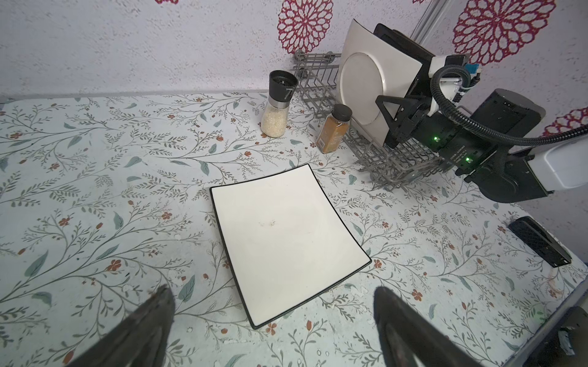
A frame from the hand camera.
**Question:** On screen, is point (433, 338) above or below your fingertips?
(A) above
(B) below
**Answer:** (B) below

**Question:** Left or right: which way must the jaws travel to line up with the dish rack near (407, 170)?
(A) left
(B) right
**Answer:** (B) right

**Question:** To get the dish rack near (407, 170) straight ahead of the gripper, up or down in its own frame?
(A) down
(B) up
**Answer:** (A) down

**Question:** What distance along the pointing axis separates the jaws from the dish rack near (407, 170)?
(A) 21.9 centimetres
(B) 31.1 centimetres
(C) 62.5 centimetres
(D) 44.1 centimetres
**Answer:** (B) 31.1 centimetres

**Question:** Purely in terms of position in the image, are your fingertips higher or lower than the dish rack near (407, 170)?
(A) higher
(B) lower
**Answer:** (B) lower

